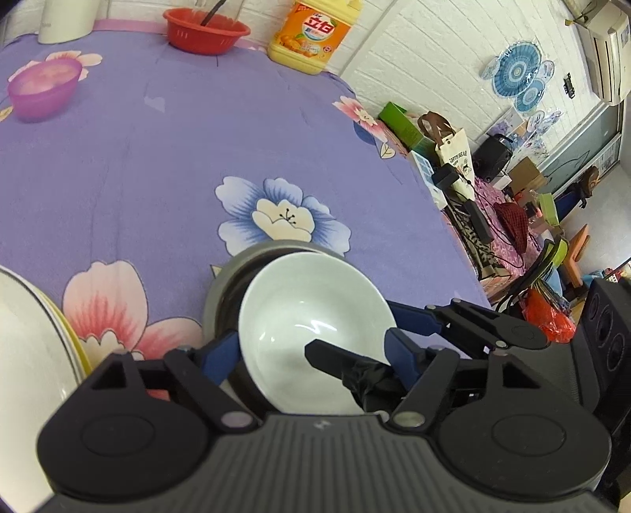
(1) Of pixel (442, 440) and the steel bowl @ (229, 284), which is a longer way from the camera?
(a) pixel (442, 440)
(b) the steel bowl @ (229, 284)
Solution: (b) the steel bowl @ (229, 284)
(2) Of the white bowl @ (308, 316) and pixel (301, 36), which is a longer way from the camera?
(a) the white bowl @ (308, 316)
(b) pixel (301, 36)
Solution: (b) pixel (301, 36)
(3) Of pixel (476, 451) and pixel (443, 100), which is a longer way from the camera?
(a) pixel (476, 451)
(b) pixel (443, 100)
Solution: (b) pixel (443, 100)
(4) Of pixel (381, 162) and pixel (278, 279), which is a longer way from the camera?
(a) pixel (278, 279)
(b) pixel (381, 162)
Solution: (b) pixel (381, 162)
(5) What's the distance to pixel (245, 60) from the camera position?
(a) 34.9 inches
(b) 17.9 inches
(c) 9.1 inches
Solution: (b) 17.9 inches
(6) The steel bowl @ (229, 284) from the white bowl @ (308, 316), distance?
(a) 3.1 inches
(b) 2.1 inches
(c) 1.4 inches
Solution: (b) 2.1 inches
